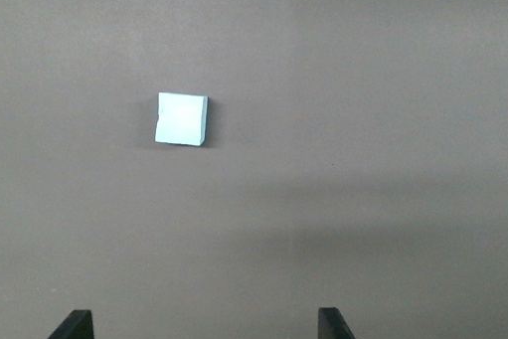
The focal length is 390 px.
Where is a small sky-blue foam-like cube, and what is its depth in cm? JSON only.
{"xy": [181, 124], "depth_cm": 51.5}
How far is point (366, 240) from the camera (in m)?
0.581
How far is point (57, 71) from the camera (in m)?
0.532
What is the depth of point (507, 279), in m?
0.592
